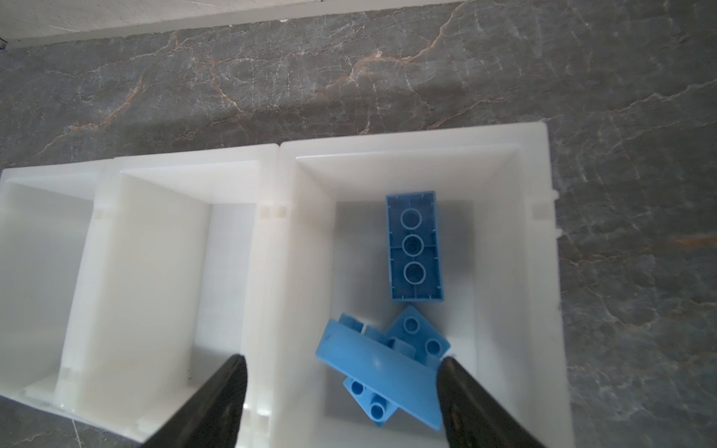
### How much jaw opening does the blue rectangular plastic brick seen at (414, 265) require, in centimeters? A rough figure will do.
3 cm.

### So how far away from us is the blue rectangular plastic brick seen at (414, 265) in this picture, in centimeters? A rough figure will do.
16 cm.

